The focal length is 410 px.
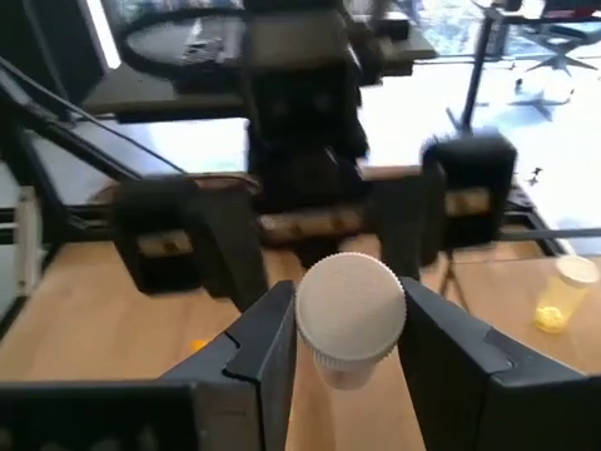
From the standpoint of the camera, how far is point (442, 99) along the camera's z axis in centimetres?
279.3

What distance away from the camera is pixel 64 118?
55.5 cm

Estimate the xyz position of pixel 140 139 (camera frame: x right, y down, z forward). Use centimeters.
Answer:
(-33.7, -18.1, 86.3)

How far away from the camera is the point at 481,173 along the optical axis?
0.596 ft

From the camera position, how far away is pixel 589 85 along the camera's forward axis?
2909 mm

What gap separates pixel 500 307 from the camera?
326 millimetres

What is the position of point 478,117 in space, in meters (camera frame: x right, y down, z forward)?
(1.197, -0.727, 2.681)

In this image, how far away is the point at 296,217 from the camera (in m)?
0.180

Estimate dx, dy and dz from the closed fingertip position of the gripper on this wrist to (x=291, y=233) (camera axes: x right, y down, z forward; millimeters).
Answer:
(-17, -15, 74)

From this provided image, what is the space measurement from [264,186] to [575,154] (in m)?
2.665

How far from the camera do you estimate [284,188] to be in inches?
7.02

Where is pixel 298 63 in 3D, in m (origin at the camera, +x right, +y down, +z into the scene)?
(-0.001, -0.067, 0.167)

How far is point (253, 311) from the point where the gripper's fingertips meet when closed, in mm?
34

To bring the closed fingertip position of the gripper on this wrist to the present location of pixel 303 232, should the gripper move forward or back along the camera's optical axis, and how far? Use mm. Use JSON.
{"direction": "forward", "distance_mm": 73}

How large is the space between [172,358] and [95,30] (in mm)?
3069

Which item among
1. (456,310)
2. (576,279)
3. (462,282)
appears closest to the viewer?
(456,310)

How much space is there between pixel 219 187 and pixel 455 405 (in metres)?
0.134

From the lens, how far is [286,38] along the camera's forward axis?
0.568 feet

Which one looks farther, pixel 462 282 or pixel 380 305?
pixel 462 282

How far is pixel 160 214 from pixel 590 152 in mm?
2767

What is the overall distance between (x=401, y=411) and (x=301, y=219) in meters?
0.317

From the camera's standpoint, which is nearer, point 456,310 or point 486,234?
point 456,310

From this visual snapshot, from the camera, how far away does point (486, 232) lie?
18.1cm

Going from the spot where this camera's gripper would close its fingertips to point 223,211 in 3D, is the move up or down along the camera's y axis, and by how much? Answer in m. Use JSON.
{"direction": "up", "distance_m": 0.025}

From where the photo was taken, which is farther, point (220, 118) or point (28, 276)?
point (220, 118)

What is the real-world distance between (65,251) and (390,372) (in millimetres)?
505

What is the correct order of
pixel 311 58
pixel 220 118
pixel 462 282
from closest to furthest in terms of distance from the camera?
pixel 311 58
pixel 462 282
pixel 220 118
